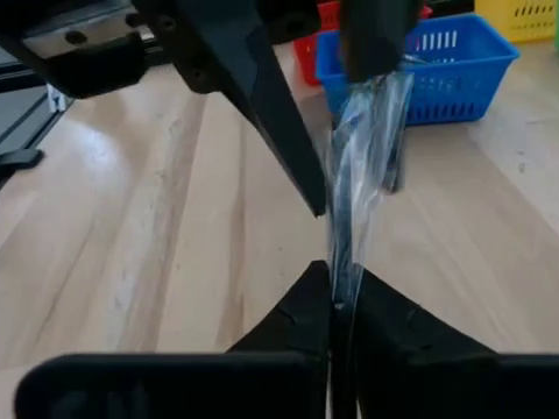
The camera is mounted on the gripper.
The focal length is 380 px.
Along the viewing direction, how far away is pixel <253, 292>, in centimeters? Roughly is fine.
approx. 22 centimeters
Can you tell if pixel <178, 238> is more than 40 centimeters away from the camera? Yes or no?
no
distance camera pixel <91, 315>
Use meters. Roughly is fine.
approx. 0.23 meters
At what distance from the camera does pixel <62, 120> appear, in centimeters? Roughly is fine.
approx. 46 centimeters
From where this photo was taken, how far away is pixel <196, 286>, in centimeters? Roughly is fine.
approx. 23 centimeters
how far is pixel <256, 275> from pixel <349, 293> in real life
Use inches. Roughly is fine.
approx. 6 inches
